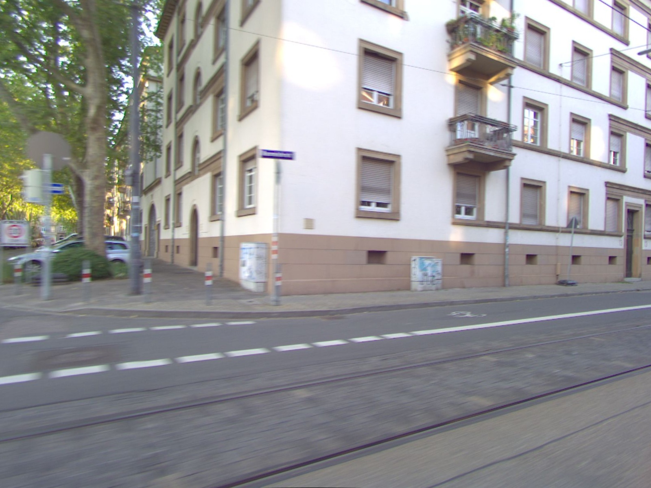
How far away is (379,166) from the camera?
13.0 m

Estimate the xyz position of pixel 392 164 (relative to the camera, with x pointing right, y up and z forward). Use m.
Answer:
(2.16, 2.48, 13.12)

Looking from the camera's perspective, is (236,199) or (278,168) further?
(236,199)

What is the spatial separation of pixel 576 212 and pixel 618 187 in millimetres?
3879

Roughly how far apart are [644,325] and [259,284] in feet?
28.9

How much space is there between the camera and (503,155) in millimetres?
14792

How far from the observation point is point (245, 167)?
13.6 metres

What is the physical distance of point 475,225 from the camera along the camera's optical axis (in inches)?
602

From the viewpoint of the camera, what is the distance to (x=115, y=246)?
16202 millimetres

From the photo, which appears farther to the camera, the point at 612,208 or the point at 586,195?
the point at 612,208

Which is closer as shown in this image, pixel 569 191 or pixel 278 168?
pixel 278 168

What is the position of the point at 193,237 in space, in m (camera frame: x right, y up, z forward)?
(-6.51, 0.30, 19.63)

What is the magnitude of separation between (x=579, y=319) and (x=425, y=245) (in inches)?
230

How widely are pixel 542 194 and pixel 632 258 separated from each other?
30.3 feet

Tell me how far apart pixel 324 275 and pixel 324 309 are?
95.2 inches

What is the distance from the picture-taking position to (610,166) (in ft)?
68.0

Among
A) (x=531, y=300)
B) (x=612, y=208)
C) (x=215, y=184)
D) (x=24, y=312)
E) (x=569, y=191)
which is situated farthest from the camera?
(x=612, y=208)

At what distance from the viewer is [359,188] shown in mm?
12559

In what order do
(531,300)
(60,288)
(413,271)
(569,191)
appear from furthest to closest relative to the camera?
(569,191) > (413,271) > (531,300) > (60,288)

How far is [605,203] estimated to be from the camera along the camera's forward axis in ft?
68.6

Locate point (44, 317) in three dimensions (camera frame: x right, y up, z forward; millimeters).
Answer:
(-5226, -1306, 7285)

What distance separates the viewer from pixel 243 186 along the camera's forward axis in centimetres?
1365

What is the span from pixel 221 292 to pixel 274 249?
204 centimetres
